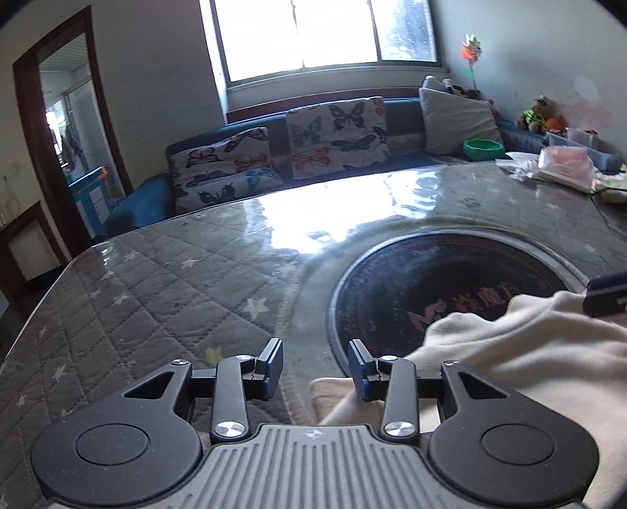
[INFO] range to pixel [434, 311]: 8.7 in
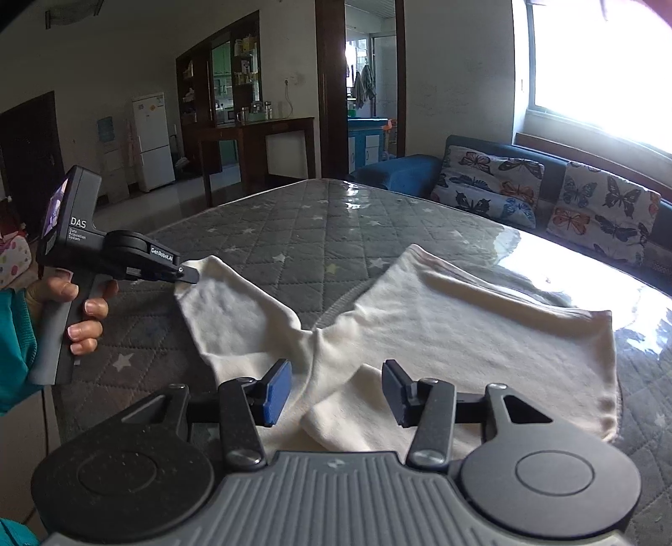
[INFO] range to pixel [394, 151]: 145.2 in
